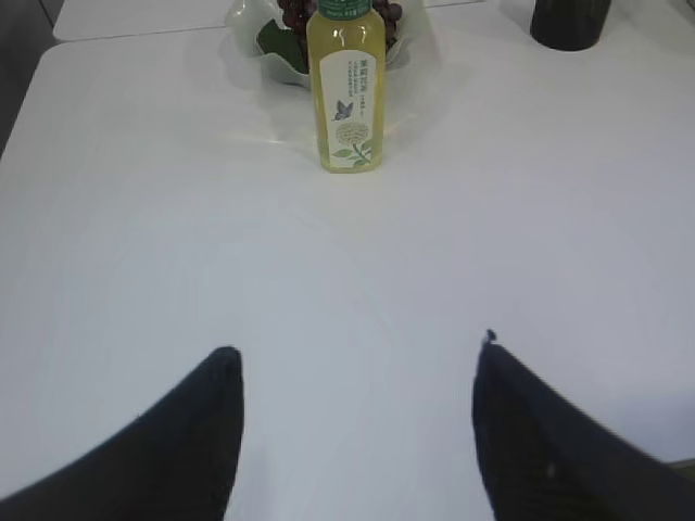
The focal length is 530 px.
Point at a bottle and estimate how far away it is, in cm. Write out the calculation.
Position in the image: (348, 88)
Edge pixels: (312, 86), (383, 86)
Apparent size = 383 - 312 = 71 px
True size ~ 5.9 cm
Depth = focal length * true size / apparent size = 530 * 5.9 / 71 = 44.0 cm
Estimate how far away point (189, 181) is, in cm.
50.0
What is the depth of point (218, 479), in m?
0.102
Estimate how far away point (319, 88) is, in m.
0.435
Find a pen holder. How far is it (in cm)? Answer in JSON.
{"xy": [565, 22], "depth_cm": 59.8}
